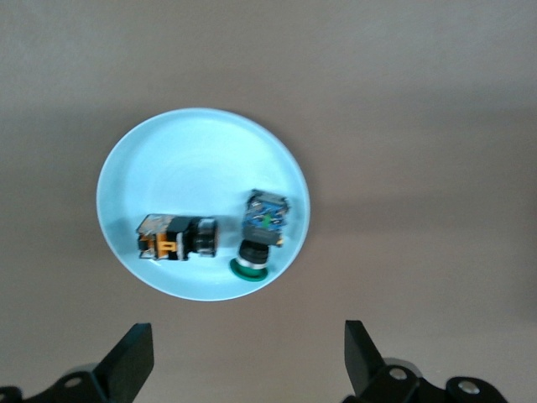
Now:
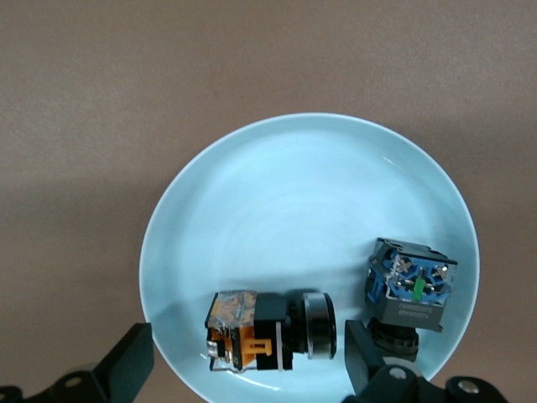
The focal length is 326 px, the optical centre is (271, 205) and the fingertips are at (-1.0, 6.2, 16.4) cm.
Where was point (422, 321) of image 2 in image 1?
[267, 240]
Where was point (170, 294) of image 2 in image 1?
[118, 213]
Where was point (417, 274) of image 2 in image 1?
[266, 212]
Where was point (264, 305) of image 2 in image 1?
[175, 223]
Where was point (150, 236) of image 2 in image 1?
[104, 174]
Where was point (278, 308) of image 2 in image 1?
[182, 225]
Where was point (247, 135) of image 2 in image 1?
[171, 116]
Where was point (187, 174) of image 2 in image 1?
[130, 136]
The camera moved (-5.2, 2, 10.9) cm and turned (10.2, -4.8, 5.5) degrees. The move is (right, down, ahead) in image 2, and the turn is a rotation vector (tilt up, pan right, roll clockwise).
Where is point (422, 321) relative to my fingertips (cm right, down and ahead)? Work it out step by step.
Same point in image 1: (267, 240)
Lens distortion: small
Corrected for the turn = (267, 240) rotated by (-10.2, 4.8, -5.5) degrees = (301, 300)
Shift in x = 301 − 422 = -121 px
Pixels from centre = 301 − 271 = 30 px
Depth = (focal length × move right − pixels from centre × move ahead) / shift = (326 × (-5.2) − 30 × 10.9) / (-121) = (-1695.2 − 327) / (-121) = -2022.2 / (-121) = 16.7 cm
Right of the camera = (x − centre x) × depth / focal length = (422 − 271) × 16.7 / 326 = 7.7 cm
Down from the camera = (y − centre y) × depth / focal length = (321 − 205) × 16.7 / 326 = 5.9 cm
Offset = (right, down, depth) − fingertips = (7.7, 5.9, 16.7) − (-1.0, 6.2, 16.4) = (8.7, -0.3, 0.3) cm
Between the fingers? no
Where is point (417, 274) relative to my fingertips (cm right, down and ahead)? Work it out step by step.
Same point in image 1: (266, 212)
Lens distortion: small
Corrected for the turn = (266, 212) rotated by (-10.2, 4.8, -5.5) degrees = (297, 270)
Shift in x = 297 − 417 = -120 px
Pixels from centre = 297 − 271 = 26 px
Depth = (focal length × move right − pixels from centre × move ahead) / shift = (326 × (-5.2) − 26 × 10.9) / (-120) = (-1695.2 − 283.4) / (-120) = -1978.6 / (-120) = 16.5 cm
Right of the camera = (x − centre x) × depth / focal length = (417 − 271) × 16.5 / 326 = 7.4 cm
Down from the camera = (y − centre y) × depth / focal length = (274 − 205) × 16.5 / 326 = 3.5 cm
Offset = (right, down, depth) − fingertips = (7.4, 3.5, 16.5) − (-1.0, 6.2, 16.4) = (8.4, -2.7, 0.1) cm
Between the fingers? no
